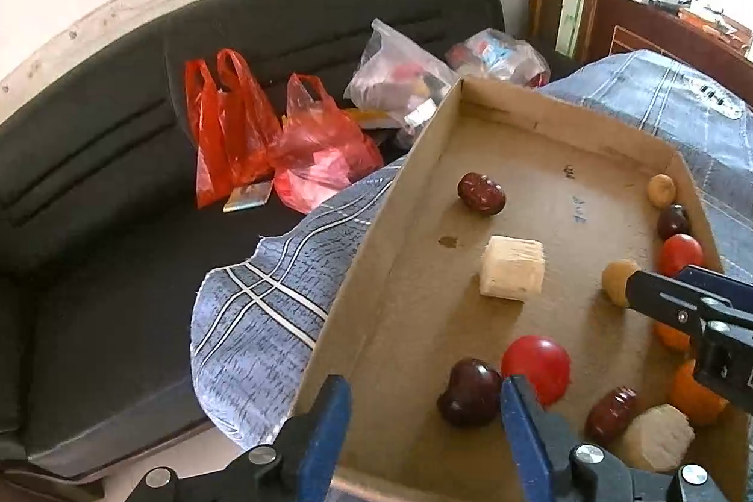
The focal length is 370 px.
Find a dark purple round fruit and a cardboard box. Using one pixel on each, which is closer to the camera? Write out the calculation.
Dark purple round fruit: pixel (468, 401), depth ≈ 14.1 cm
Cardboard box: pixel (408, 311), depth ≈ 18.4 cm
Depths: 14.1 < 18.4
Answer: dark purple round fruit
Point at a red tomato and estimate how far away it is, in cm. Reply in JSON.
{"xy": [541, 360], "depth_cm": 14.5}
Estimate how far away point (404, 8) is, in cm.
85.8
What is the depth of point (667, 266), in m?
0.207
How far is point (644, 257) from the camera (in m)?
0.223
